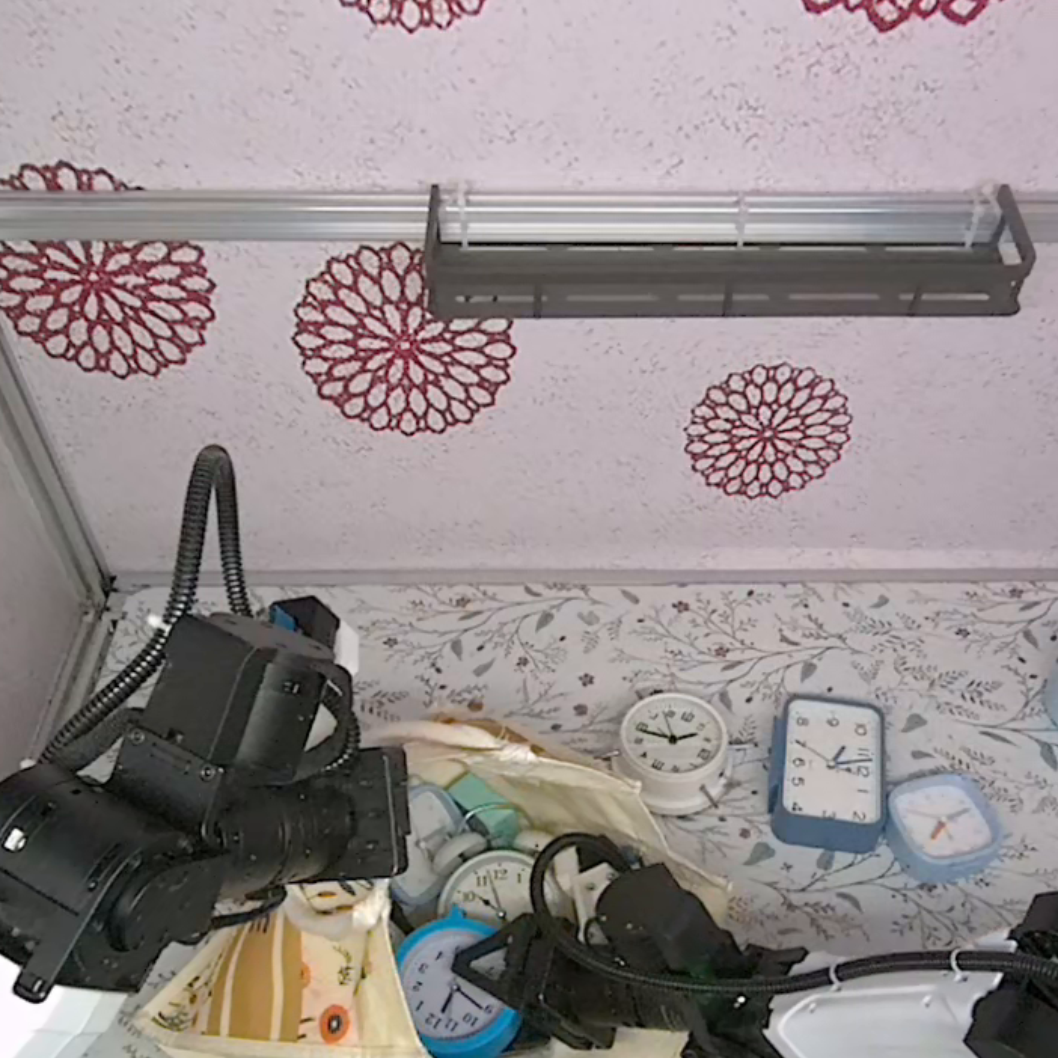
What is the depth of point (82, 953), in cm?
39.6
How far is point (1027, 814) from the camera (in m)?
1.05
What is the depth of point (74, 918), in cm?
39.2
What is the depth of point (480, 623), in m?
1.20
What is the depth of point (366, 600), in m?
1.22
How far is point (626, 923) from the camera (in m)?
0.70
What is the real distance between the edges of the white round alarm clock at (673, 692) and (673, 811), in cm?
11.8
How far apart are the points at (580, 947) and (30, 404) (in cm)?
75.5
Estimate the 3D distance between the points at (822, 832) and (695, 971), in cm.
34.0
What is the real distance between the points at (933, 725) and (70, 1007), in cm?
89.5
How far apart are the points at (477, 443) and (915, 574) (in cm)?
51.0
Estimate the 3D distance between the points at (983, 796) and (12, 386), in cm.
99.1
